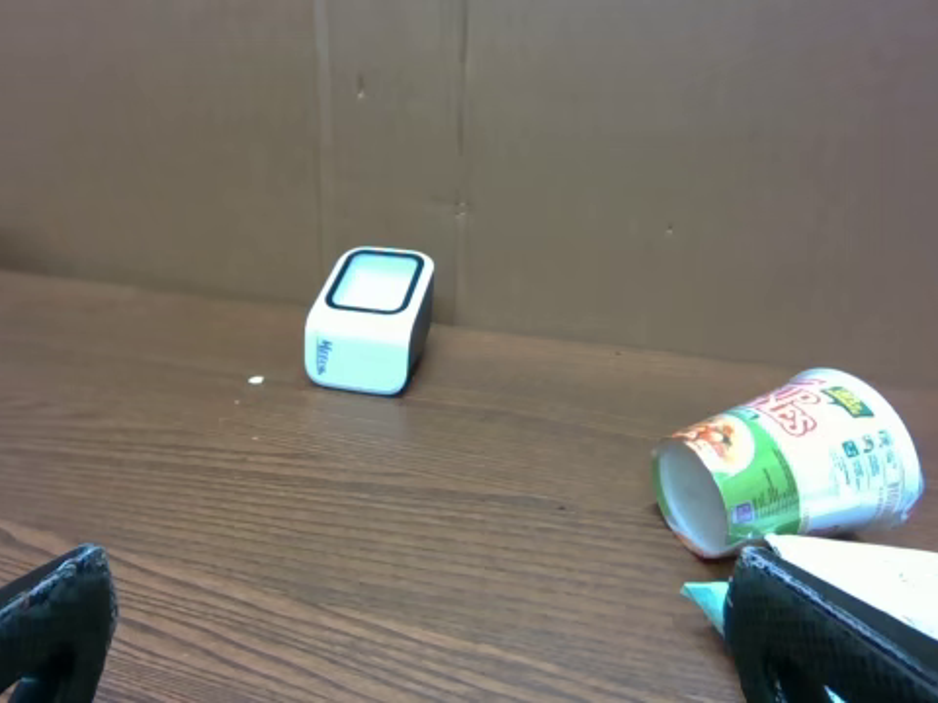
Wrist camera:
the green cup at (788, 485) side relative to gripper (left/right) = right
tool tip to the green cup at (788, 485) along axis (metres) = 0.198
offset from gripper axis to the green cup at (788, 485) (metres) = right 0.192 / down 0.129
